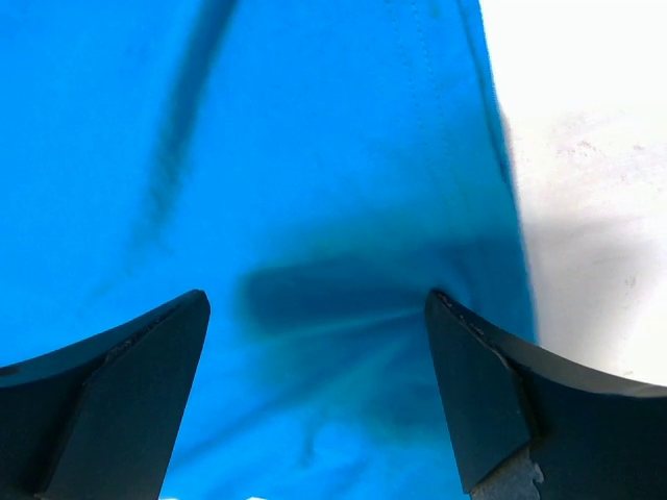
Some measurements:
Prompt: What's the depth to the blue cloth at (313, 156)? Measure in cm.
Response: about 14.4 cm

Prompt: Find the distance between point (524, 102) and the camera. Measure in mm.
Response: about 118 mm

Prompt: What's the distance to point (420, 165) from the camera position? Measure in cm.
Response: about 13.4 cm

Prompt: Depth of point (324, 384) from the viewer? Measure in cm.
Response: about 18.0 cm

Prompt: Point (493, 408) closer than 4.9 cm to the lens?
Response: no

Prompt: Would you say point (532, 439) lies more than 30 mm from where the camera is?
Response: yes

